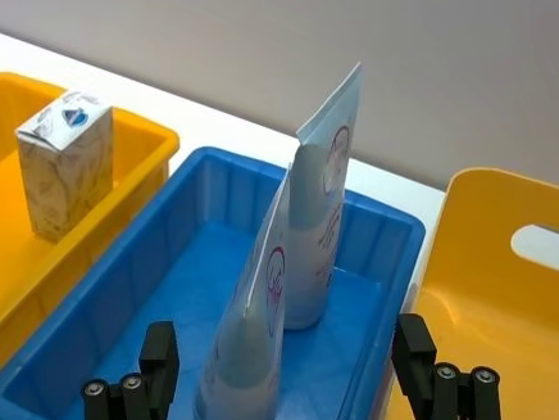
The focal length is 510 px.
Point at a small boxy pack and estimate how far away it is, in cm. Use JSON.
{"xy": [66, 161], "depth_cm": 32.4}
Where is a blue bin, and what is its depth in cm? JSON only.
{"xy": [110, 315], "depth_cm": 32.1}
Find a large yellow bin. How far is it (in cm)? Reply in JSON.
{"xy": [546, 347], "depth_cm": 38.0}
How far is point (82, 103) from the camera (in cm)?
34.0
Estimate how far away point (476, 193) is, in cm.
32.9
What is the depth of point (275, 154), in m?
0.52
